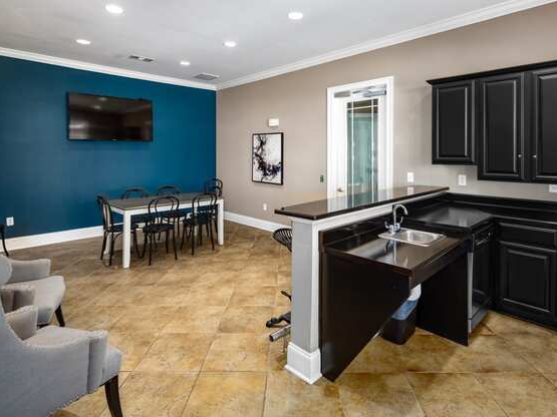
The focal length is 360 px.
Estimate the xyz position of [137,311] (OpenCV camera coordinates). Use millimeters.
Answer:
(-1300, 955, 3381)

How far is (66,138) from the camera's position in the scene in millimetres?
5952

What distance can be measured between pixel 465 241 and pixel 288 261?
261 centimetres

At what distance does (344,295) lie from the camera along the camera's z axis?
2250 mm

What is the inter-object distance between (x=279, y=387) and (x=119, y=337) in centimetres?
144

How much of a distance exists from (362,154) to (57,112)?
4.82 meters

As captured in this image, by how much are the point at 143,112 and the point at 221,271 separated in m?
3.78

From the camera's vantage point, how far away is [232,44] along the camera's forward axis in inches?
192

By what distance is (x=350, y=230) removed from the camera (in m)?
2.42

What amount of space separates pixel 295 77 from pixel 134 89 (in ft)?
9.82

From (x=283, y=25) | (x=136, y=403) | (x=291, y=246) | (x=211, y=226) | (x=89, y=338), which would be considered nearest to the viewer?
(x=89, y=338)

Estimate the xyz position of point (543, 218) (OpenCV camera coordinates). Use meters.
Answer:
(2.21, 0.08, 2.90)

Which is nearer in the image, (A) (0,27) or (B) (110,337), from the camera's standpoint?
(B) (110,337)

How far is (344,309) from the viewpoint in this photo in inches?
88.8

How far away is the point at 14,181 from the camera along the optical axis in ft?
18.1

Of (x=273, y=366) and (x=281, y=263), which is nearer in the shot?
(x=273, y=366)

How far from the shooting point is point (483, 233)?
2.86 meters

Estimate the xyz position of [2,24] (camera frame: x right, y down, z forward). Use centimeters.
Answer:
(-321, -215, 432)

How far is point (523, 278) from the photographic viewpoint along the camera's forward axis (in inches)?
116

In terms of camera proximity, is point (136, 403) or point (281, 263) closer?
point (136, 403)

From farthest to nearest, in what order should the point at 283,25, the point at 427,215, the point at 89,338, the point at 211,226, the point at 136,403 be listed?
1. the point at 211,226
2. the point at 283,25
3. the point at 427,215
4. the point at 136,403
5. the point at 89,338

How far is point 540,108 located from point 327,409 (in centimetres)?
296

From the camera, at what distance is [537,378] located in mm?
2251
